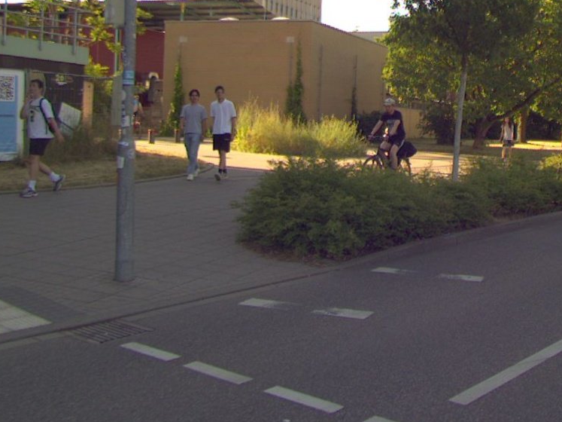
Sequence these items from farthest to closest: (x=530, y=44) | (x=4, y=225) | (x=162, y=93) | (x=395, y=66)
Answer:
(x=162, y=93)
(x=530, y=44)
(x=395, y=66)
(x=4, y=225)

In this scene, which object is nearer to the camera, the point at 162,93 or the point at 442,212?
the point at 442,212

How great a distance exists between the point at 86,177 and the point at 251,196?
219 inches

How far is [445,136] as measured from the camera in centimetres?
3973

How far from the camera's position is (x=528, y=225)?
11.4 m

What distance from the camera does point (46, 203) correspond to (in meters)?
11.5

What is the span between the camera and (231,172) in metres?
17.1

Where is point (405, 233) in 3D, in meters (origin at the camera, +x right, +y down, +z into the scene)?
(1.59, 0.28, 9.43)

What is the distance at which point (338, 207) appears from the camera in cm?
835

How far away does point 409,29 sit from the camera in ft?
40.0

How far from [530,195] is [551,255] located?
3.79m

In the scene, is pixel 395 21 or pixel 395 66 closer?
pixel 395 21

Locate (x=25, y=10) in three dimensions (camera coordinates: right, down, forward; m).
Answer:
(-6.34, -4.88, 19.52)

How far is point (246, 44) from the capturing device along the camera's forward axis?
3710 centimetres

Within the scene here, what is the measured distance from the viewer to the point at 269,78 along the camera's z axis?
36.7 meters

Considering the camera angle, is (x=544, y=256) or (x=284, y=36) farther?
(x=284, y=36)

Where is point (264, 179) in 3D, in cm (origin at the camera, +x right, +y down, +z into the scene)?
(-19, -38, 964)

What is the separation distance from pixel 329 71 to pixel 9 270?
31429 millimetres

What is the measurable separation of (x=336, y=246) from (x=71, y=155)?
10016mm

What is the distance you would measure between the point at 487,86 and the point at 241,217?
69.9ft

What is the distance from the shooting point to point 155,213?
10.9 m

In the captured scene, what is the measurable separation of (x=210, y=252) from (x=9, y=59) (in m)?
10.4

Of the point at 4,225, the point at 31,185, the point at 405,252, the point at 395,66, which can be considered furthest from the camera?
the point at 395,66
